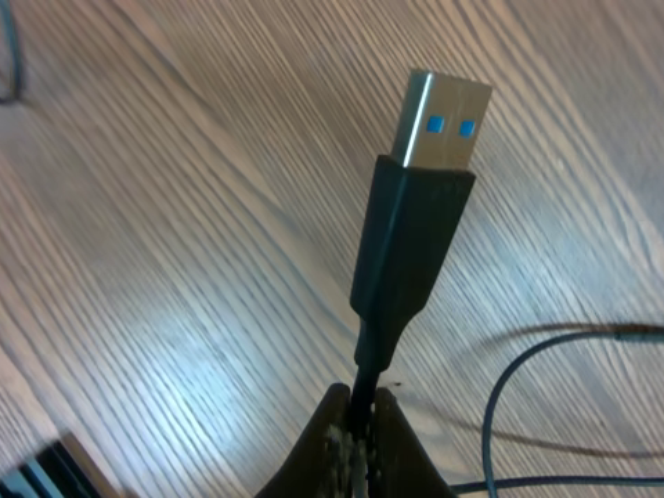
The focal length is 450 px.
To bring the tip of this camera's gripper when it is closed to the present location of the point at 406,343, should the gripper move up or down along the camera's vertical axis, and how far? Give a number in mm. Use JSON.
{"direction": "down", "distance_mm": 20}

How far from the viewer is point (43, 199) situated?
28.0 cm

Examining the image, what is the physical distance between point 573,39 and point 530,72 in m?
0.028

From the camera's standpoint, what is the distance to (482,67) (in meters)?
0.235

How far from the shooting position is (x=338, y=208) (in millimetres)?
254

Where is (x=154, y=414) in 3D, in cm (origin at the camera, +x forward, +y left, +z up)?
(28.2, 10.8, -10.1)

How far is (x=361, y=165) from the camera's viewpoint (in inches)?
9.82

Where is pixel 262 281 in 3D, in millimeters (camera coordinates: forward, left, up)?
(264, 40, -19)

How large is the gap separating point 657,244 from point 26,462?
0.401m

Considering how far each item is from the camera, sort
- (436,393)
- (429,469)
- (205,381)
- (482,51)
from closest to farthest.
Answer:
(429,469) < (482,51) < (436,393) < (205,381)

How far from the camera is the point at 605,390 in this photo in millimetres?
240

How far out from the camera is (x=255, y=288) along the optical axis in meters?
0.265

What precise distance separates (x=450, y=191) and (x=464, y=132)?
10mm

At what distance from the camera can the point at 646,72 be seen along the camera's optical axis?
223 millimetres

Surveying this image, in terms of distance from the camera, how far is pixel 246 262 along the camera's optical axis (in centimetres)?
26.4

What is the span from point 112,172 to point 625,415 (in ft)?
1.071

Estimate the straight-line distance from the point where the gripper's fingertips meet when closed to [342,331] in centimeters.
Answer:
16.5

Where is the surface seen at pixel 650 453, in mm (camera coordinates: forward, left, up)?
(240, -181, -116)

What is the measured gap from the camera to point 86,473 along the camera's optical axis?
11.53 inches

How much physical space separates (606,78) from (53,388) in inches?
14.58

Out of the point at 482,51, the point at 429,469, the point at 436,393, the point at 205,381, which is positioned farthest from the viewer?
the point at 205,381

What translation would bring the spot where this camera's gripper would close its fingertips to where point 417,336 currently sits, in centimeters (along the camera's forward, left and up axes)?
(15.9, -4.3, -1.6)

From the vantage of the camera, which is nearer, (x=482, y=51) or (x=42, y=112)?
(x=482, y=51)

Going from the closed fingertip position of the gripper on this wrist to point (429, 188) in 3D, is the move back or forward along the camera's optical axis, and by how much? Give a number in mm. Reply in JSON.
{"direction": "back", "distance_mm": 19}

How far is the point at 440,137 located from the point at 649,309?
0.229 meters

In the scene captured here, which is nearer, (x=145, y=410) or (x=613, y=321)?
(x=613, y=321)

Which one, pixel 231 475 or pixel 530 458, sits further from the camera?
pixel 231 475
